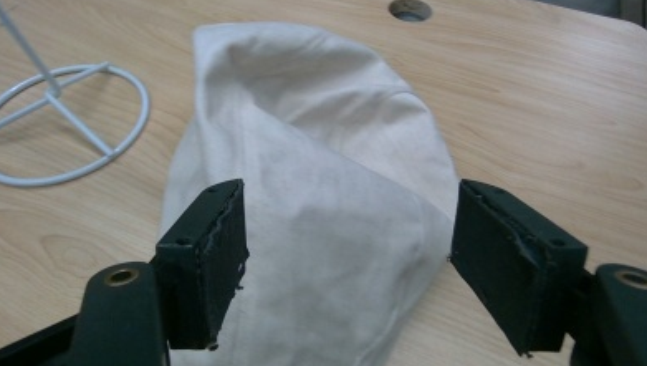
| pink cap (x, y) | Not found. |
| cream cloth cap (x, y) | (316, 187) |
